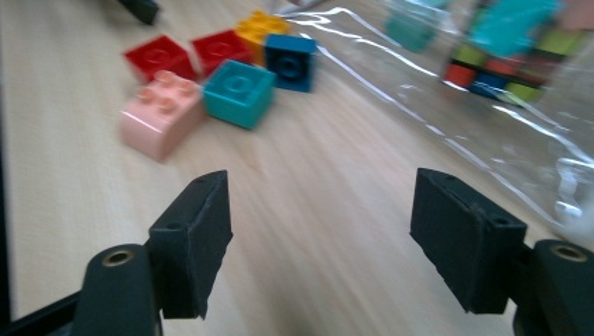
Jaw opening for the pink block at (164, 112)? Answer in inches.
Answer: 1.3 inches
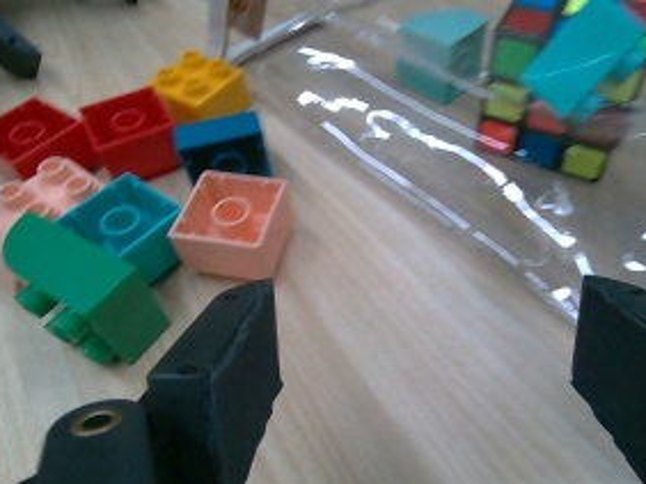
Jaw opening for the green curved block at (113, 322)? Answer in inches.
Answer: 1.0 inches
